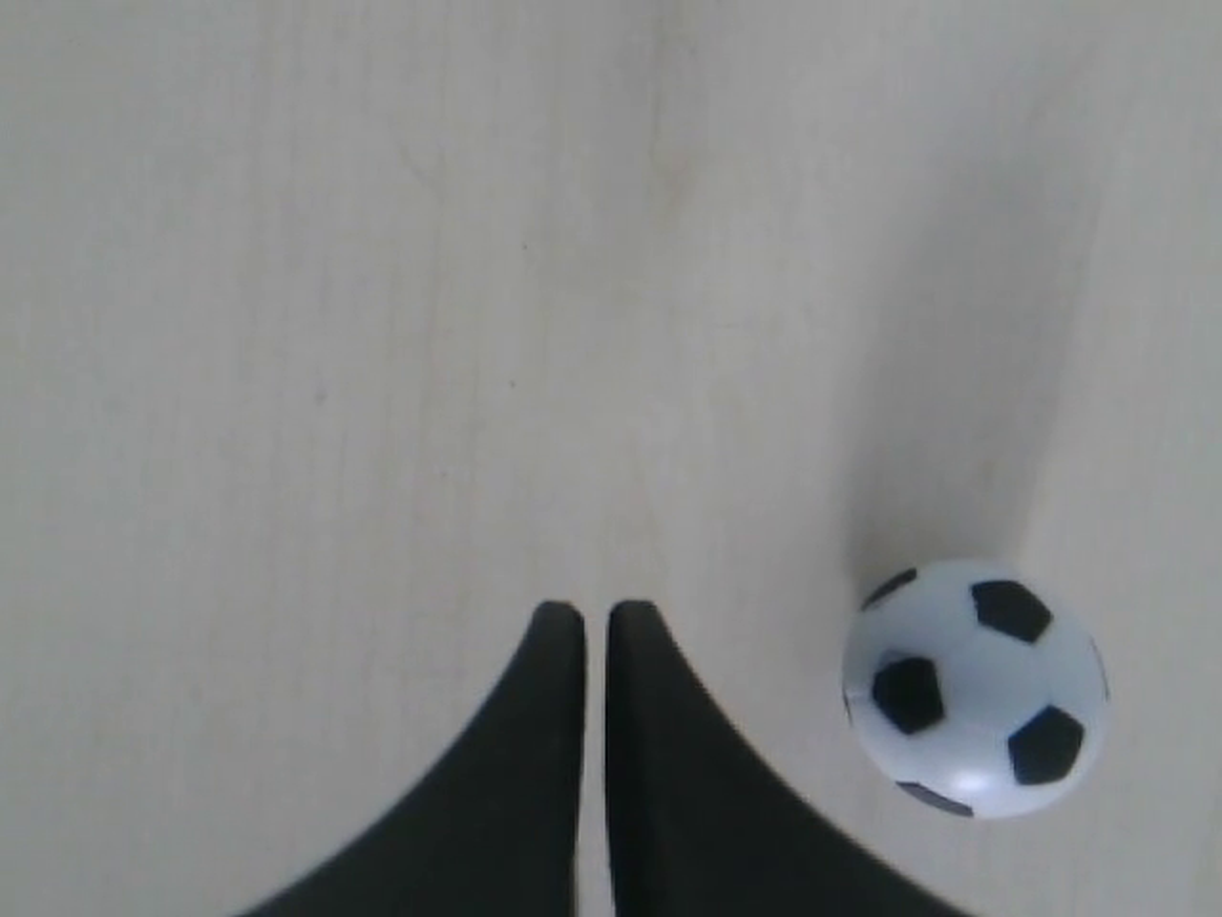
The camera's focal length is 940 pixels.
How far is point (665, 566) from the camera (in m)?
0.146
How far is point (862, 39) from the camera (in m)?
0.139
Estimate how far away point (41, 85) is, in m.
0.125
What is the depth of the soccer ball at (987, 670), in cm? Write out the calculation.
Real span ≈ 3.2 cm
Edge pixels: (904, 789), (1040, 596)
Span in pixels = √((1040 - 904)² + (789 - 596)²) = 236 px
Depth = focal length · real span / span in pixels = 940 · 3.2 / 236 = 12.7 cm
